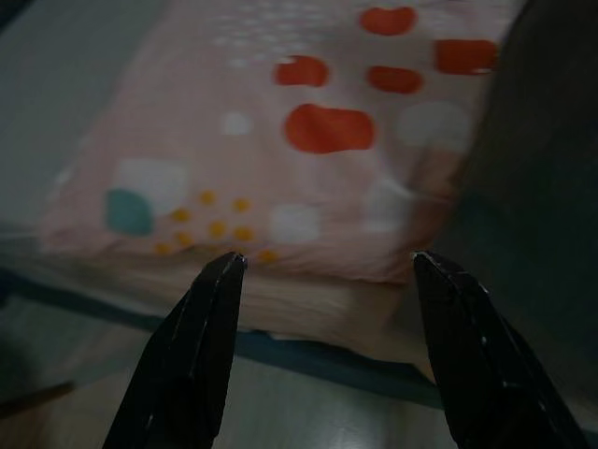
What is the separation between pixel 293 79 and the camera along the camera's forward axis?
0.367 metres

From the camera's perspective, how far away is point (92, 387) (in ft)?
2.682

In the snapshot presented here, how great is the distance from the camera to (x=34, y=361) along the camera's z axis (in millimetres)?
833

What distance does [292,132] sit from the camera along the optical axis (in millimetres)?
346

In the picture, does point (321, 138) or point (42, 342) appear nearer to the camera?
point (321, 138)

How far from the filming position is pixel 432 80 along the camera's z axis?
353 mm

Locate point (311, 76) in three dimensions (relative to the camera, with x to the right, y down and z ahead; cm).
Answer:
(1.2, -14.2, 36.6)

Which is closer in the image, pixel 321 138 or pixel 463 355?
pixel 463 355

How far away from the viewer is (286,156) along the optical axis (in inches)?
13.49

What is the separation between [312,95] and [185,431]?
12.92 inches

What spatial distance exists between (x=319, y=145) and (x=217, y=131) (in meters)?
0.102

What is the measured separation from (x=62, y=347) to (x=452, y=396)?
3.192 feet

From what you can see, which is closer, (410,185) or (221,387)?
(221,387)

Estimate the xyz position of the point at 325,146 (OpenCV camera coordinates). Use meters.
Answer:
(0.023, -0.069, 0.336)

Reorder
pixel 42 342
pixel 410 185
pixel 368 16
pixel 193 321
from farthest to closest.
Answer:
pixel 42 342
pixel 368 16
pixel 410 185
pixel 193 321

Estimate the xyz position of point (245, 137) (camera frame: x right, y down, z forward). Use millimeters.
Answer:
(-51, -82, 356)

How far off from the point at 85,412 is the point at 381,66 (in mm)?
879

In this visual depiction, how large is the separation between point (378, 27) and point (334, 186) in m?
0.194

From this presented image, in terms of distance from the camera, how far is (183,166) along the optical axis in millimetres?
368

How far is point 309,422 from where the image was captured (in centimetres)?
72.2

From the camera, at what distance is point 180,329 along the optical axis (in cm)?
7.6

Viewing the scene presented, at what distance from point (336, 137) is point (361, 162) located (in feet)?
0.108

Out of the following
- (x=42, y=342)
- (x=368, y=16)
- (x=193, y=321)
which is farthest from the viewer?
(x=42, y=342)
